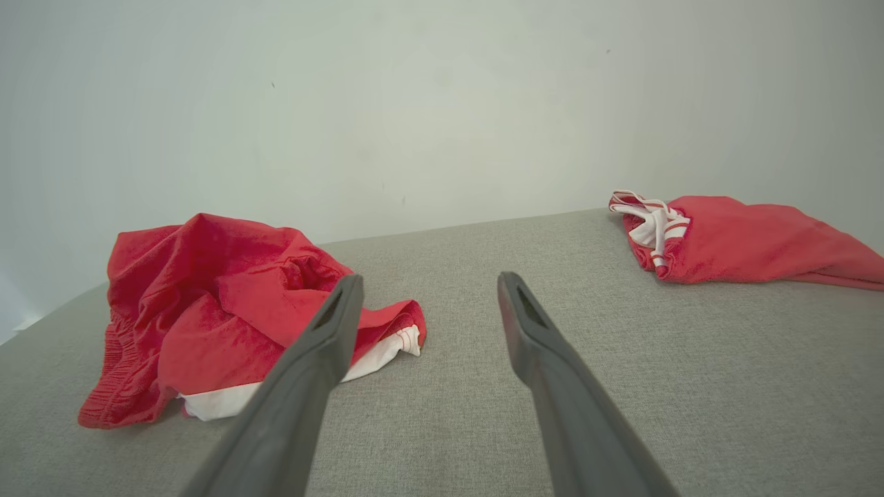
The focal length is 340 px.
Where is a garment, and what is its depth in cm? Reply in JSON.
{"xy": [222, 281], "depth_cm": 29.2}
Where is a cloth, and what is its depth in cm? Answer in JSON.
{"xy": [704, 239], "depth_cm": 29.4}
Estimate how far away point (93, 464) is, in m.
0.23
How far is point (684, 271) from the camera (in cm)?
28.2
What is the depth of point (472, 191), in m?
0.66
